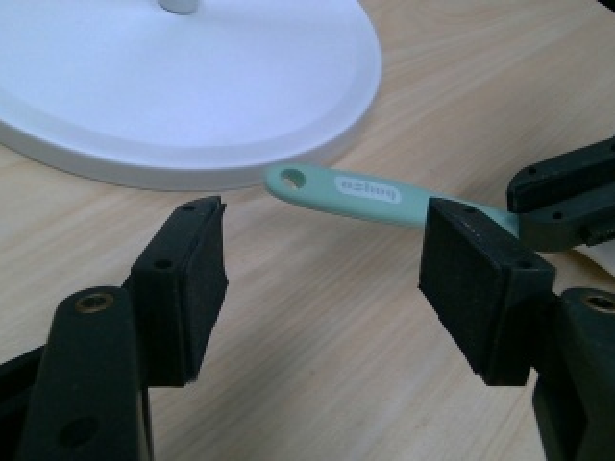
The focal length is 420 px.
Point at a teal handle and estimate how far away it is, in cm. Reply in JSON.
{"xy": [350, 194], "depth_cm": 13.2}
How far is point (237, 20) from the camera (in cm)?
20.5
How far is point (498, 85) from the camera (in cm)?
25.8
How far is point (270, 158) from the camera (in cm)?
16.0
